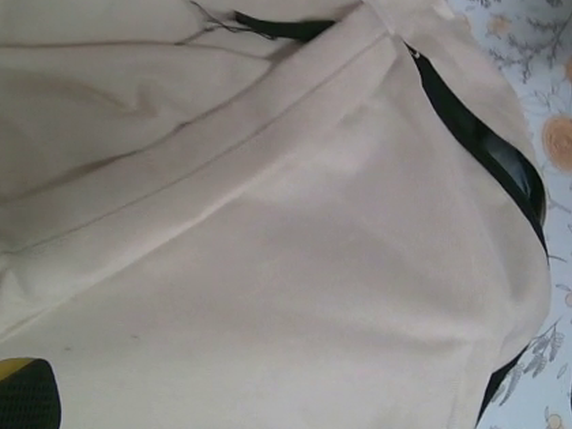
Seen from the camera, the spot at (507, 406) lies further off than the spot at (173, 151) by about three inches.
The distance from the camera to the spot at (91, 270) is eight inches.
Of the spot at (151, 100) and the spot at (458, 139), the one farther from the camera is the spot at (458, 139).
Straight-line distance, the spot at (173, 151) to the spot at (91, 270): two inches.
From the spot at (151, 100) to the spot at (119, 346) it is four inches.
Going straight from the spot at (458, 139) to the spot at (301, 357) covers six inches.
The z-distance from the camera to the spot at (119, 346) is eight inches.
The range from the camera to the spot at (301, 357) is nine inches.
